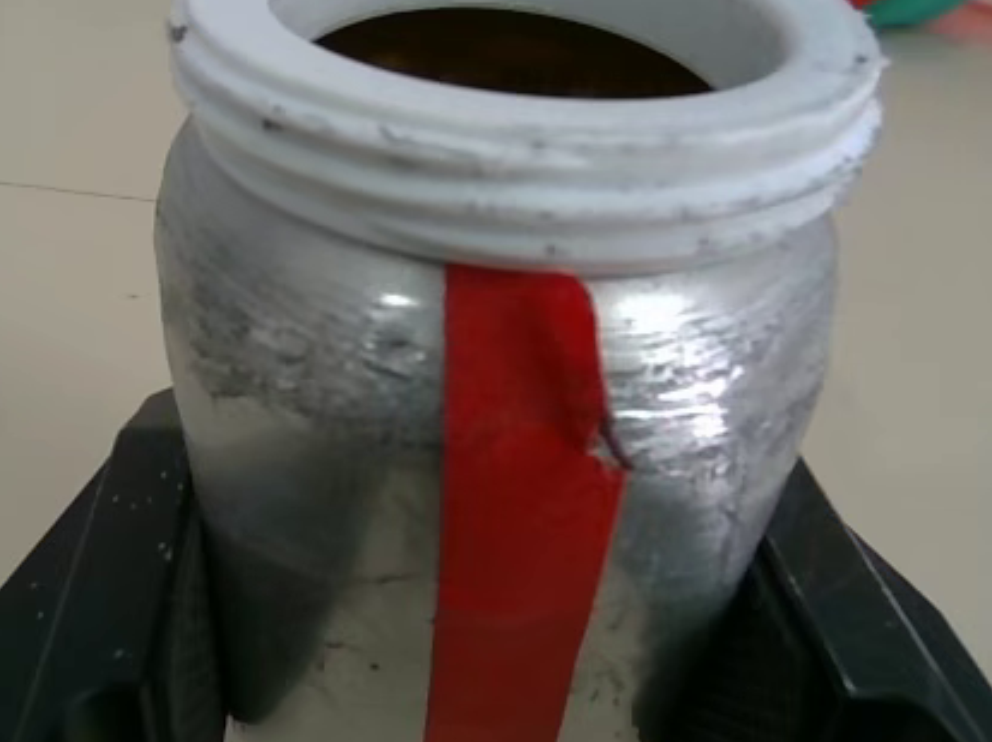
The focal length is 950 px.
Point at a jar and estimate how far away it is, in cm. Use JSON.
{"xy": [520, 464], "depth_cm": 5.4}
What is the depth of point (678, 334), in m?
0.054
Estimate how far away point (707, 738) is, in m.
0.070
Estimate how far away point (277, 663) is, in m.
0.068
